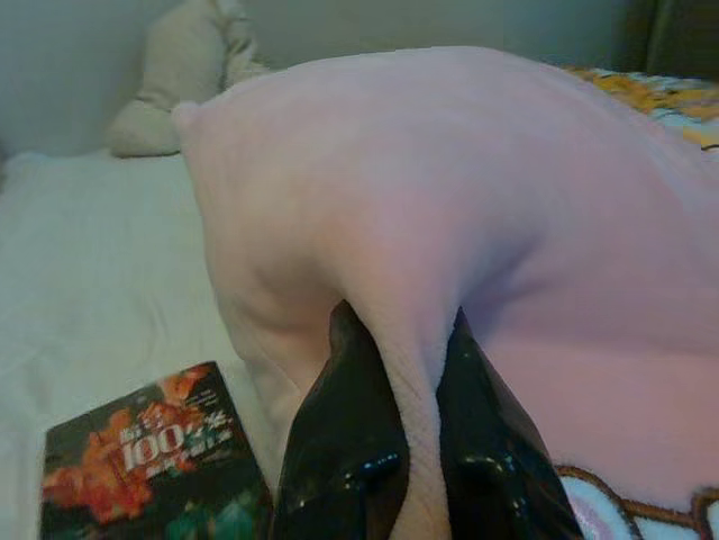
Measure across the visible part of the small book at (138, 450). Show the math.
Real size ≈ 17.1 cm
Endpoints: (45, 450), (252, 450)
Size in the image = 252 - 45 = 207 px
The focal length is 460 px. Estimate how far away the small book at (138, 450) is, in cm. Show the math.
Distance from the camera = focal length * real size / size in the image = 460 * 17.1 / 207 = 38.0 cm
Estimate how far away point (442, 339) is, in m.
0.07
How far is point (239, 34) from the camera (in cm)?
108.8
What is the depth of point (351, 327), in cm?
6.8
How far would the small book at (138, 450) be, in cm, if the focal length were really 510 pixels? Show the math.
Distance from the camera = focal length * real size / size in the image = 510 * 17.1 / 207 = 42.1 cm
